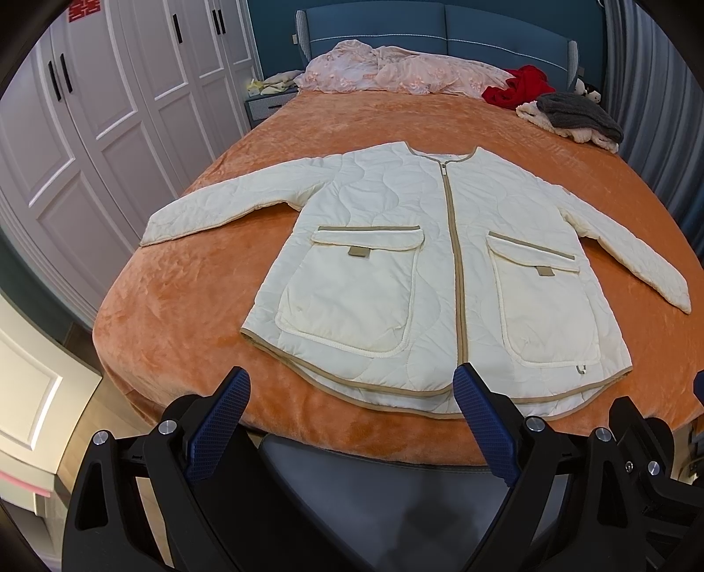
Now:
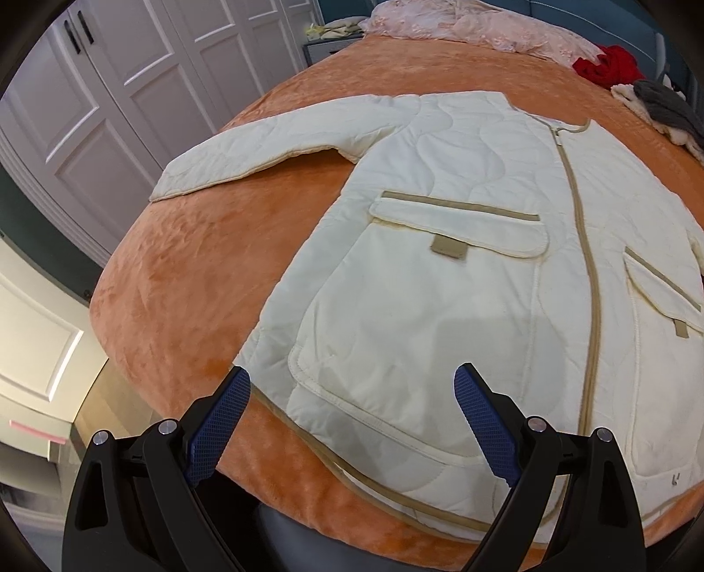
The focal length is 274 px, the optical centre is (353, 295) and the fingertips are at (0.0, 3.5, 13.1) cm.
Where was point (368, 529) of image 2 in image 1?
[339, 422]
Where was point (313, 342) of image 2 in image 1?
[288, 307]
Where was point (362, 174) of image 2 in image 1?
[305, 217]
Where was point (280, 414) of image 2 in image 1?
[273, 350]
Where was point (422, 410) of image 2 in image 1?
[351, 328]
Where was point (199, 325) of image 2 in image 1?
[208, 319]
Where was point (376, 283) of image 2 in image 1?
[319, 274]
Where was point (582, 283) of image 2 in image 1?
[448, 257]
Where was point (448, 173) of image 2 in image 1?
[359, 210]
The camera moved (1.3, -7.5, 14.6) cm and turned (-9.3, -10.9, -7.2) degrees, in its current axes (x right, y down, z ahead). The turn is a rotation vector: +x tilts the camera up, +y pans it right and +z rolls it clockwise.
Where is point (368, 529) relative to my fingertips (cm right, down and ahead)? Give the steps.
Same point in image 1: (339, 422)
Lens distortion: too large to triangulate
Depth by eye ≈ 13.9 cm
Right of the camera ≈ 1.0 cm
Down from the camera ≈ 16.4 cm
Offset = (right, down, depth) − fingertips = (1.0, 16.4, 13.9) − (0.0, 3.5, 13.1) = (1.0, 12.9, 0.8) cm
Between the fingers? no
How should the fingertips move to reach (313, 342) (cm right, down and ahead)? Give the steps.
Same point in image 1: (288, 307)
Lens distortion: small
Corrected for the turn = (288, 307) rotated by (9.3, 10.9, 7.2) degrees = (343, 258)
Parallax in y = 258 − 342 = -84 px
Pixels from centre = 258 − 295 = -37 px
Depth = (focal length × move down − pixels from centre × move ahead) / parallax = (274 × (-7.5) − (-37) × 14.6) / (-84) = (-2055 − (-540.2)) / (-84) = -1514.8 / (-84) = 18.0 cm
Right of the camera = (x − centre x) × depth / focal length = (313 − 353) × 18.0 / 274 = -2.6 cm
Down from the camera = (y − centre y) × depth / focal length = (342 − 295) × 18.0 / 274 = 3.1 cm
Offset = (right, down, depth) − fingertips = (-2.6, 3.1, 18.0) − (0.0, 3.5, 13.1) = (-2.6, -0.4, 4.9) cm
Between the fingers? no
